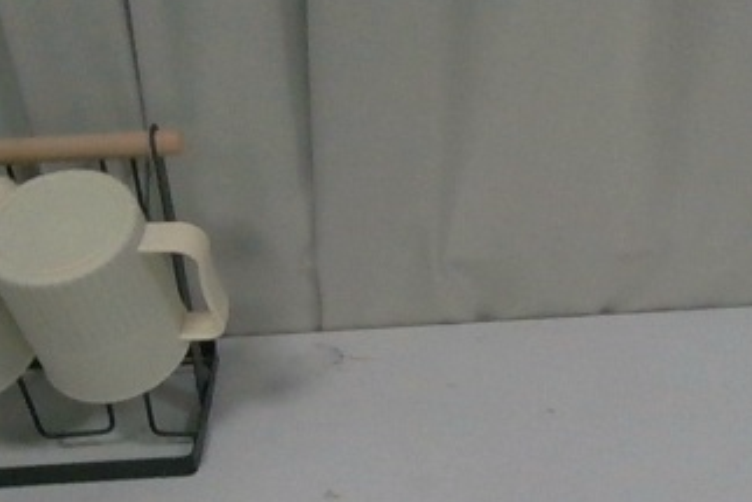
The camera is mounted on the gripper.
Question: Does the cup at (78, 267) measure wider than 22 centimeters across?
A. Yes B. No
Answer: B

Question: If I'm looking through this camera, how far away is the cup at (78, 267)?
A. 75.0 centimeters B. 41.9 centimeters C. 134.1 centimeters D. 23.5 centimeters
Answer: B

